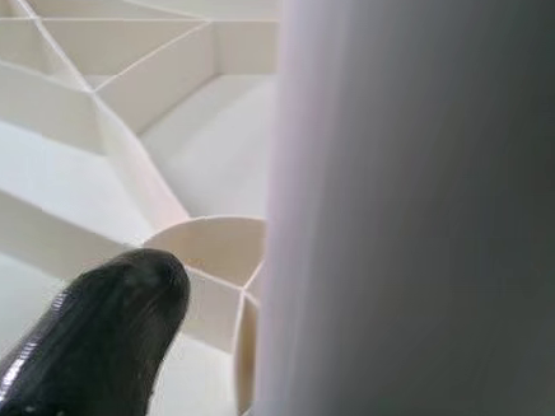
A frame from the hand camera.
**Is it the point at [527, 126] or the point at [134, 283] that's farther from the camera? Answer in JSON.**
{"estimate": "point at [134, 283]"}

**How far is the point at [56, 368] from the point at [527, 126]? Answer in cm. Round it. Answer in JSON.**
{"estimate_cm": 6}

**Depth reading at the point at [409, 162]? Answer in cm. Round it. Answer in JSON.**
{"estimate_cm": 5}

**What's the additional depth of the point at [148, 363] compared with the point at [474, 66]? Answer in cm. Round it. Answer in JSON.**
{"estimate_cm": 3}

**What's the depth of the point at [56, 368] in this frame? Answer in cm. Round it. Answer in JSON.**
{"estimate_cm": 6}

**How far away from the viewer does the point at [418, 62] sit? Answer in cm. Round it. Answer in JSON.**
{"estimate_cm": 5}

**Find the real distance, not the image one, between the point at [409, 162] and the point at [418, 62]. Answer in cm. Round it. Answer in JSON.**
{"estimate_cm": 1}

